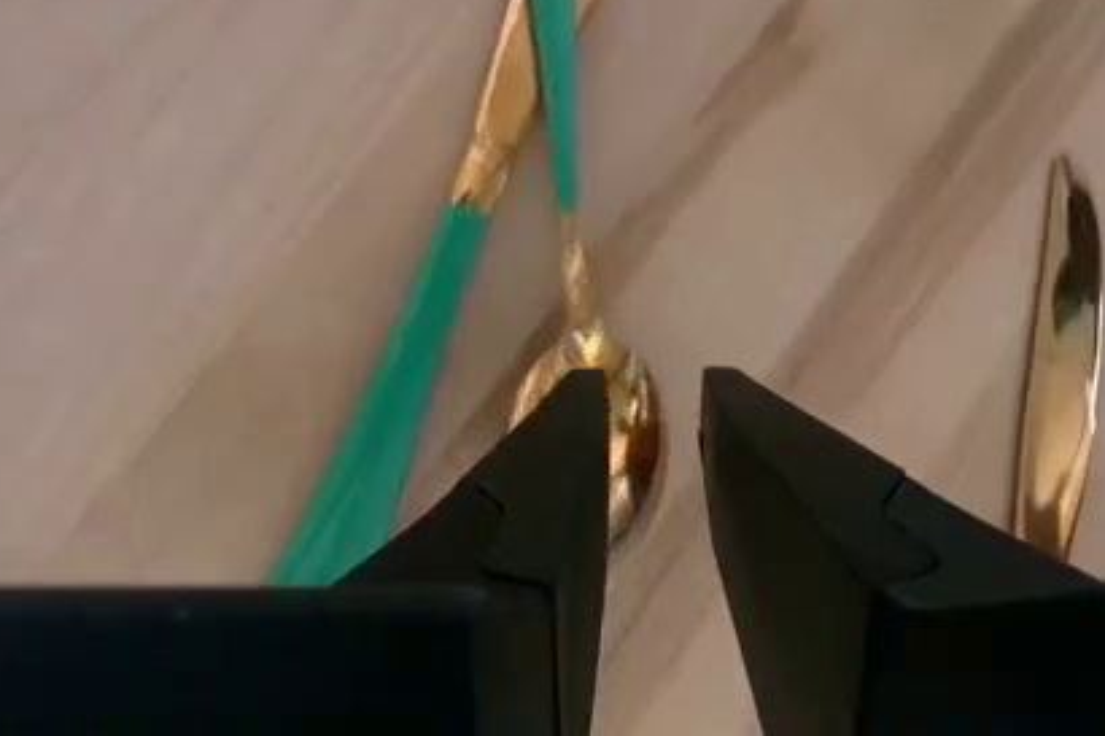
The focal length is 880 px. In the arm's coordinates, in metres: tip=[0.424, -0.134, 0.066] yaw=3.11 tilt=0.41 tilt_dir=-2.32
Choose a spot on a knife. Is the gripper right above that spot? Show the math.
Knife: at (510, 66)
Going straight down, the gripper lands at: (524, 341)
Gap right in the image ≈ -0.003 m
Gap up in the image ≈ 0.054 m
Image right, in the arm's axes = (cos(yaw), sin(yaw)) = (cos(3.11), sin(3.11)) = (-1.000, 0.032)
Image up, in the arm's axes = (-sin(yaw), cos(yaw)) = (-0.032, -1.000)
Move = gap right * image right + gap up * image up = -0.003 * (-1.000, 0.032) + 0.054 * (-0.032, -1.000) = (0.001, -0.054) m
Target = tip + move = (0.424, -0.134) + (0.001, -0.054) = (0.425, -0.188) m
Distance to move = sqrt(0.001^2 + (-0.054)^2) = 0.054 m
Lined up (within 0.02 m)? 0.054 >= 0.02, so no
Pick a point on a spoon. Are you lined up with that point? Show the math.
Spoon: at (561, 128)
Going straight down, the gripper lands at: (524, 341)
Gap right in the image ≈ 0.007 m
Gap up in the image ≈ 0.042 m
Image right, in the arm's axes = (cos(yaw), sin(yaw)) = (cos(3.11), sin(3.11)) = (-1.000, 0.032)
Image up, in the arm's axes = (-sin(yaw), cos(yaw)) = (-0.032, -1.000)
Move = gap right * image right + gap up * image up = 0.007 * (-1.000, 0.032) + 0.042 * (-0.032, -1.000) = (-0.008, -0.042) m
Target = tip + move = (0.424, -0.134) + (-0.008, -0.042) = (0.416, -0.176) m
Distance to move = sqrt((-0.008)^2 + (-0.042)^2) = 0.043 m
Lined up (within 0.02 m)? 0.043 >= 0.02, so no
